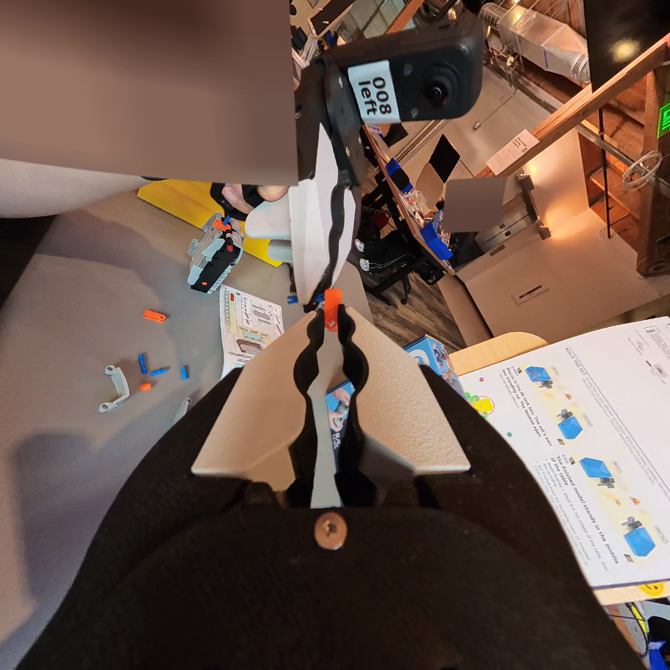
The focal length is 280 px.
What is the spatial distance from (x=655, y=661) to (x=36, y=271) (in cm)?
214.6

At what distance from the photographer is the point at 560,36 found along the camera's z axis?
3212 mm

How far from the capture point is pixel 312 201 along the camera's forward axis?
0.147 m

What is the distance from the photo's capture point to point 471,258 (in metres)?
3.346

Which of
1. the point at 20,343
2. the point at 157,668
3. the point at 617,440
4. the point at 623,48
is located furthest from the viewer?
the point at 623,48

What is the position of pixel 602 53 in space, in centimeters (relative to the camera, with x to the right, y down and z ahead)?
(216.3, -227.6, 227.6)

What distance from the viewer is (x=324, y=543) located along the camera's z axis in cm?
5.1

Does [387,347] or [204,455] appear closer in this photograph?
[204,455]

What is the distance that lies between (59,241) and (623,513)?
2.455 feet

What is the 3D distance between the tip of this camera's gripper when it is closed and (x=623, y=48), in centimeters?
389.2

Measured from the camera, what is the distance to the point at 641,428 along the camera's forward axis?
0.365 meters

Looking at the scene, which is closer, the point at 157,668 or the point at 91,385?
the point at 157,668

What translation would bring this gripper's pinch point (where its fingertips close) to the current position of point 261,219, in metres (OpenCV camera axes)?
(-0.043, -0.058, 0.020)

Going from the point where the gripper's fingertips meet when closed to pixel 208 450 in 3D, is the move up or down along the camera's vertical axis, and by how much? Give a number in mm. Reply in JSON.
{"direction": "down", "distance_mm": 41}

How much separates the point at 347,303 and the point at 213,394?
2.328 ft

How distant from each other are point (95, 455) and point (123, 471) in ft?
0.093

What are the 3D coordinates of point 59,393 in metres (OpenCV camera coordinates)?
(-0.259, 0.055, 0.264)

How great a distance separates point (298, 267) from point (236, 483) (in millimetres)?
112

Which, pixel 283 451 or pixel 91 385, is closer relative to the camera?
pixel 283 451

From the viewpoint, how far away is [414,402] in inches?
3.19

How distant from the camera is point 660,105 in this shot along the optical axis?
108.44 inches

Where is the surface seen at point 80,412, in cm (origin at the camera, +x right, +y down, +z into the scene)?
(-24.3, 7.4, 26.8)

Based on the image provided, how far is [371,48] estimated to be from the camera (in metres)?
0.173

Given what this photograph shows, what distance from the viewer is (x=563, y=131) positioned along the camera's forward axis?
109.86 inches

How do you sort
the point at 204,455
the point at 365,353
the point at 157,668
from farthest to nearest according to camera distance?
1. the point at 365,353
2. the point at 204,455
3. the point at 157,668

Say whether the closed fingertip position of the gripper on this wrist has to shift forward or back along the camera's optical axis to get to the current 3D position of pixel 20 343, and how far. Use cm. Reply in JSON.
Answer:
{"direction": "forward", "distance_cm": 10.8}

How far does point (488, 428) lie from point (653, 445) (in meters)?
0.474
